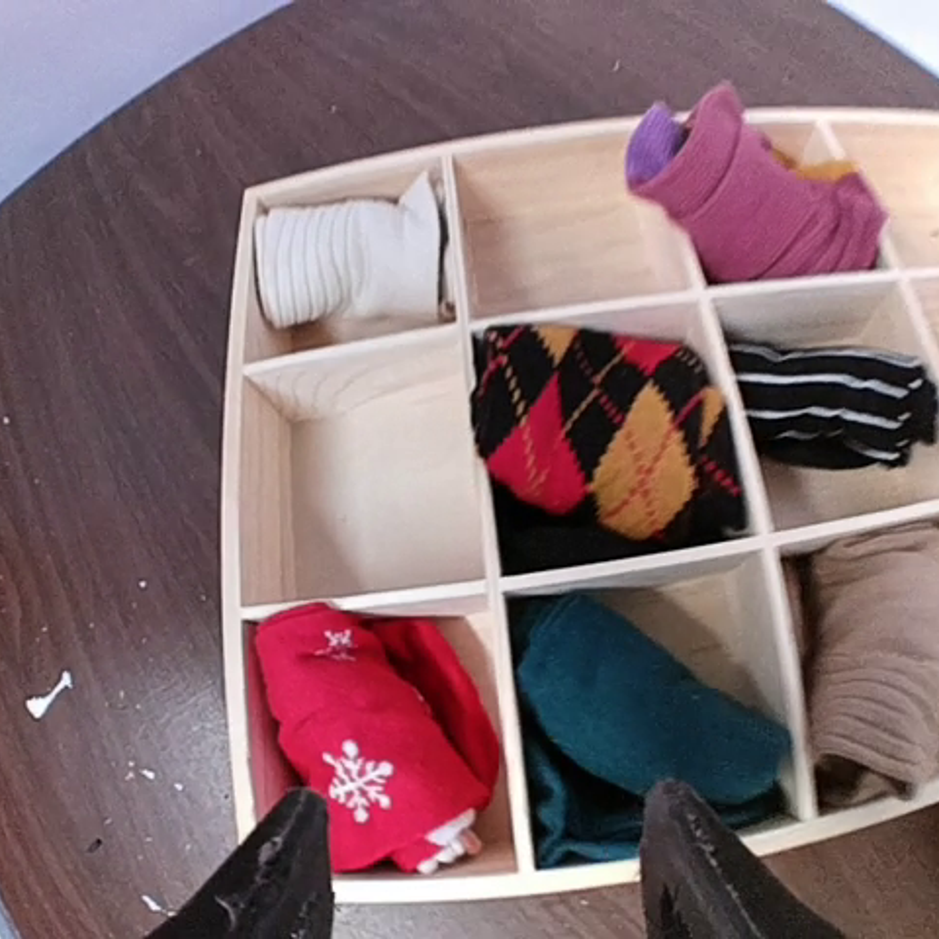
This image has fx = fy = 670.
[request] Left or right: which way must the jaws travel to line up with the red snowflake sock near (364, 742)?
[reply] Left.
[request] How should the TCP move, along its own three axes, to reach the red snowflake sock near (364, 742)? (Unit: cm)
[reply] Left: 3 cm, then down: 6 cm, then forward: 7 cm.
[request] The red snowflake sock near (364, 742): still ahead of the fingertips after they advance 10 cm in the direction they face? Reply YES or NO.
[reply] NO.
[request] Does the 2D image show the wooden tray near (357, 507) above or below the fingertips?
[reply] Above.
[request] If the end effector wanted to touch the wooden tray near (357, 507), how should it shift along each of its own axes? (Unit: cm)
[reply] Left: 5 cm, then down: 3 cm, then forward: 17 cm.
